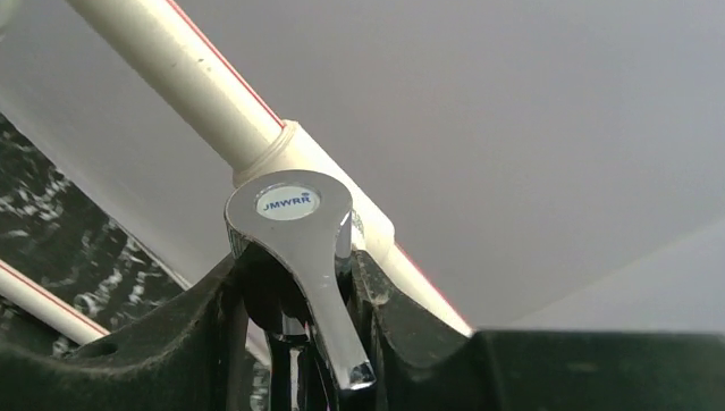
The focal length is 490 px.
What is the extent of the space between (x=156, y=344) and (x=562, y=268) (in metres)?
0.697

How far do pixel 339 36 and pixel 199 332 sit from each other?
1.714ft

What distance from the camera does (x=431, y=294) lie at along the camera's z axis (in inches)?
8.81

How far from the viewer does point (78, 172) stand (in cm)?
61.1

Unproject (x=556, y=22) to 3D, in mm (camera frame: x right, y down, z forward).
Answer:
(212, -201, 554)

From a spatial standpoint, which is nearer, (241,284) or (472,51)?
(241,284)

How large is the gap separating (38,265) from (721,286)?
0.816 metres

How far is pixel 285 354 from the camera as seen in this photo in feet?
0.391

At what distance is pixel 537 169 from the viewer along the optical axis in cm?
63.5

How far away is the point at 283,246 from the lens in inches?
4.17

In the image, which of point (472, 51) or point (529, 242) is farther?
point (529, 242)

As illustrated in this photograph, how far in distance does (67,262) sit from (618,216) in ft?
2.229

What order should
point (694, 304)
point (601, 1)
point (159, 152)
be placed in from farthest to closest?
point (694, 304)
point (159, 152)
point (601, 1)

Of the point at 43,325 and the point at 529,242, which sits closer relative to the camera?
the point at 43,325

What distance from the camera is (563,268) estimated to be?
69.8 cm

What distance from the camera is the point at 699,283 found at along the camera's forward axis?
0.663 m

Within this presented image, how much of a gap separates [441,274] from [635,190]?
0.267m

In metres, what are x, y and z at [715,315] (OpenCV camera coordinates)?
(0.444, 0.138, 0.654)

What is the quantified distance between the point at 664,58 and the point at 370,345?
611 millimetres

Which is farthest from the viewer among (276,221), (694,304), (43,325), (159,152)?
(694,304)

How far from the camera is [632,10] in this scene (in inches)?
21.54

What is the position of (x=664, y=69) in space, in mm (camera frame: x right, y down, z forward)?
(337, -152, 574)

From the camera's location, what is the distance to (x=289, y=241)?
0.353 feet
